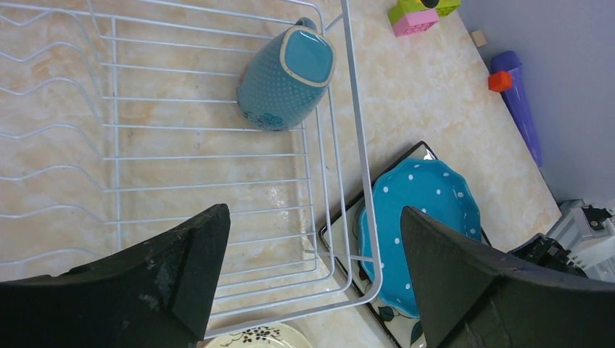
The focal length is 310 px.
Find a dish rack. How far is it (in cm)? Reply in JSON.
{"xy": [131, 146], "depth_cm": 31.7}
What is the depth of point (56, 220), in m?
0.284
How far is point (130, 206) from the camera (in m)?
0.309
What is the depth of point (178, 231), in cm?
10.6
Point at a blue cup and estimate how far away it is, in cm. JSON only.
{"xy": [285, 79], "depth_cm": 25.9}
